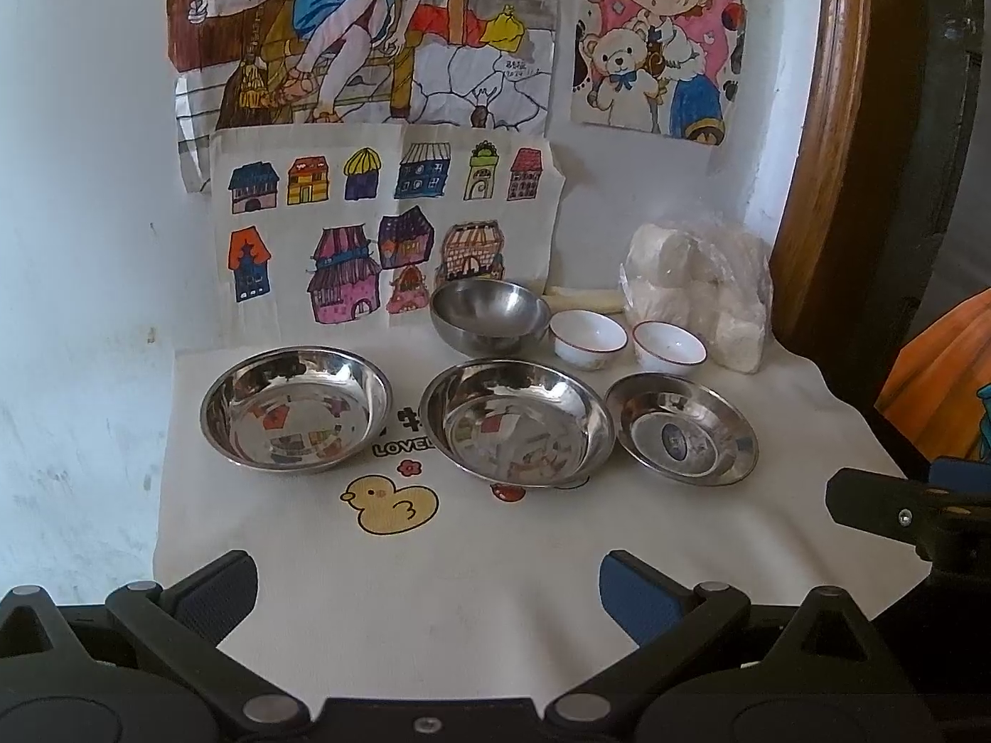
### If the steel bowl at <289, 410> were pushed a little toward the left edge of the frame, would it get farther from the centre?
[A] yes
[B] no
[A] yes

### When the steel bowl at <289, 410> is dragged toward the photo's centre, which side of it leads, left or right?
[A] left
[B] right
[B] right

